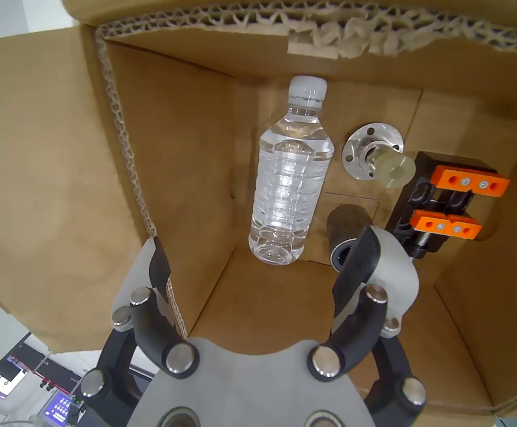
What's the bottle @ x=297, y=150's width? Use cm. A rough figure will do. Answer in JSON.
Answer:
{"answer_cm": 7}
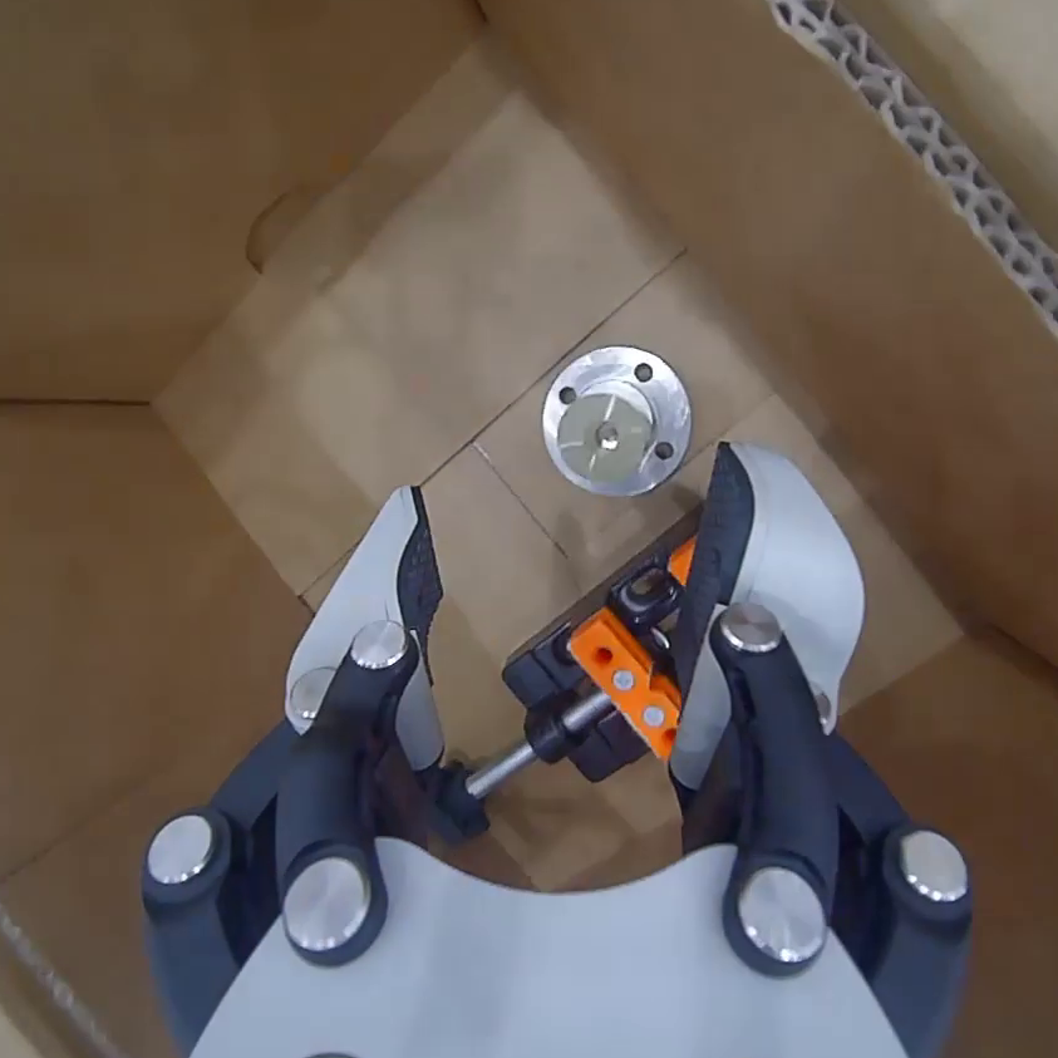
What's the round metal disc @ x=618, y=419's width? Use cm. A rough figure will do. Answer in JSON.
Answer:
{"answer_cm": 6}
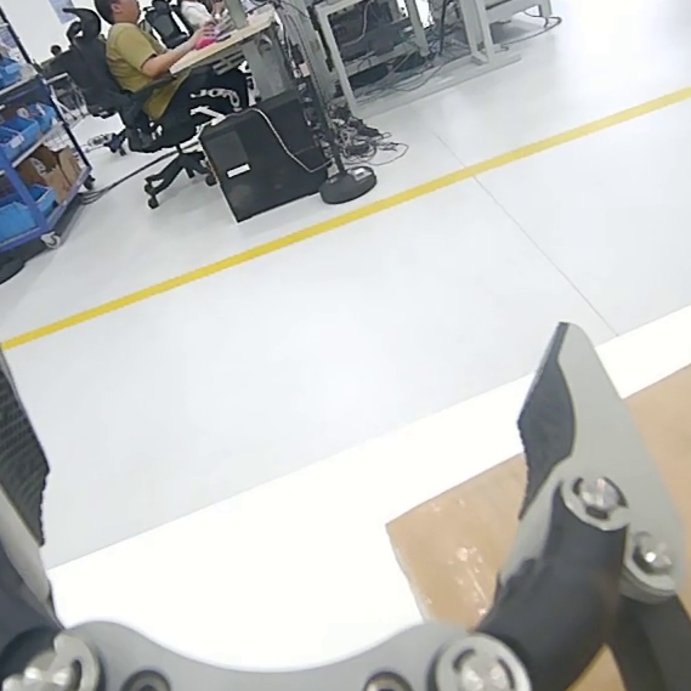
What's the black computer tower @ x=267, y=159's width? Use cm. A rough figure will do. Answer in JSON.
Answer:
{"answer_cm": 49}
